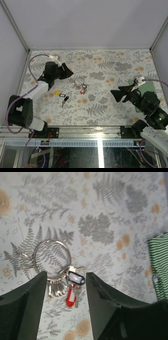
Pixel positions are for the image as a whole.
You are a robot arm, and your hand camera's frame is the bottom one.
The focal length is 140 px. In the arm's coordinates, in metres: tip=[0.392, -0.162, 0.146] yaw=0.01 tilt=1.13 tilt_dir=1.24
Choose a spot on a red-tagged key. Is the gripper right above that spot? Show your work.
Red-tagged key: at (70, 298)
Where the gripper would land: (28, 276)
Gap right in the image ≈ 0.094 m
Gap up in the image ≈ -0.047 m
Image right, in the arm's axes = (cos(yaw), sin(yaw)) = (cos(0.01), sin(0.01)) = (1.000, 0.010)
Image up, in the arm's axes = (-sin(yaw), cos(yaw)) = (-0.010, 1.000)
Move = gap right × image right + gap up × image up = 0.094 × (1.000, 0.010) + (-0.047) × (-0.010, 1.000) = (0.094, -0.046) m
Goal = tip + move = (0.392, -0.162) + (0.094, -0.046) = (0.486, -0.208) m
Distance to move = √(0.094² + (-0.046)²) = 0.105 m
Lined up (within 0.02 m)? 0.105 ≥ 0.02, so no
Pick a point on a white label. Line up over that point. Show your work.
White label: at (76, 278)
Where the gripper would land: (28, 276)
Gap right in the image ≈ 0.105 m
Gap up in the image ≈ -0.004 m
Image right, in the arm's axes = (cos(yaw), sin(yaw)) = (cos(0.01), sin(0.01)) = (1.000, 0.010)
Image up, in the arm's axes = (-sin(yaw), cos(yaw)) = (-0.010, 1.000)
Move = gap right × image right + gap up × image up = 0.105 × (1.000, 0.010) + (-0.004) × (-0.010, 1.000) = (0.105, -0.003) m
Goal = tip + move = (0.392, -0.162) + (0.105, -0.003) = (0.497, -0.165) m
Distance to move = √(0.105² + (-0.003)²) = 0.105 m
Lined up to begin with (within 0.02 m)? 0.105 ≥ 0.02, so no
